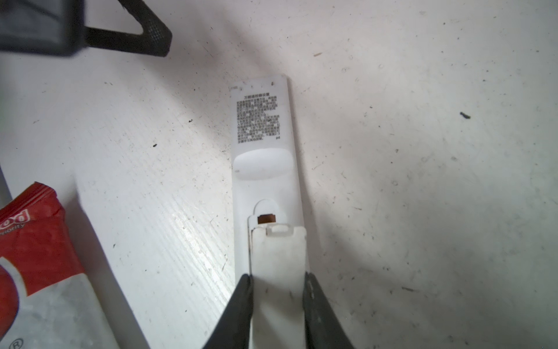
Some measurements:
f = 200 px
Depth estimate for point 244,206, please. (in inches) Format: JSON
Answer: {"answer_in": 5.1}
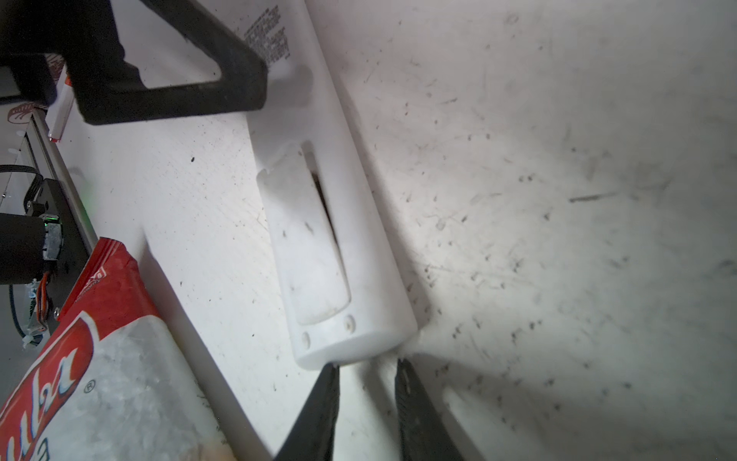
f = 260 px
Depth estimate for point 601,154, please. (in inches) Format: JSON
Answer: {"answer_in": 3.0}
